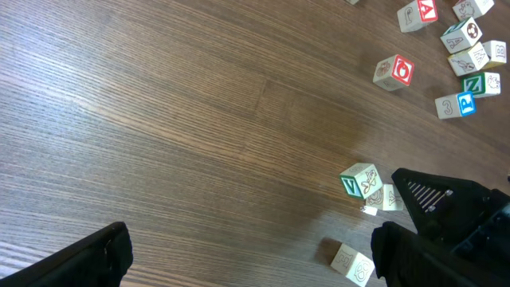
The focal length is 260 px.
In which lateral direction, left or right, does the green-faced cube at (x=482, y=83) sit relative to the gripper?
1) left
2) right
2) right
how far forward must the claw go to be level with the green-faced cube at (x=482, y=83)
1) 15 cm
2) 29 cm
2) 29 cm
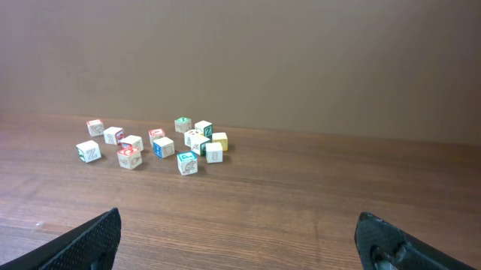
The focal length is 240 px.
In which lateral direction, left or right, does the letter cube at (x=186, y=157) sit relative to the gripper?
1) right
2) left
2) left
how far forward must the claw go to be level with the letter cube at (x=186, y=157)
1) 30 cm
2) 14 cm
1) 30 cm
